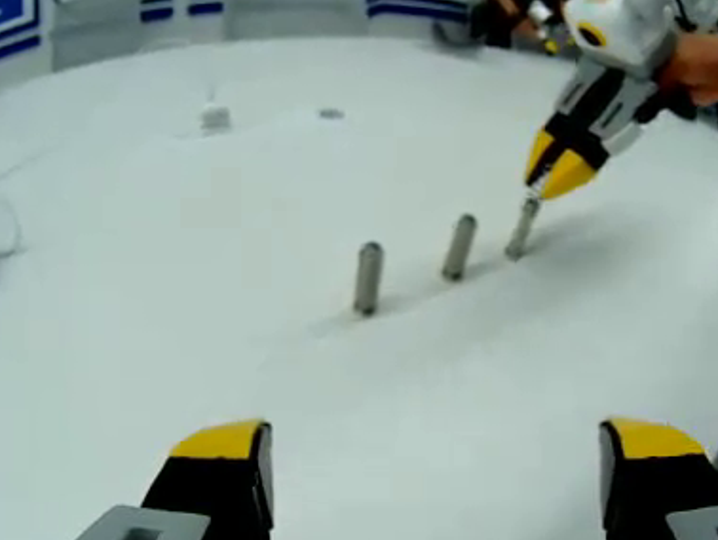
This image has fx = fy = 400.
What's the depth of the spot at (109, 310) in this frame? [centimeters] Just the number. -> 25.8
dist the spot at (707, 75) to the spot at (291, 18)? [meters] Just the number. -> 1.033
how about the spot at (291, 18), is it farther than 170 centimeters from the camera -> No
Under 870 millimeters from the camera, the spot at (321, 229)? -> Yes
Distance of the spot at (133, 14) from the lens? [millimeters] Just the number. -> 1334
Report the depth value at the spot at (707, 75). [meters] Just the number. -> 0.197
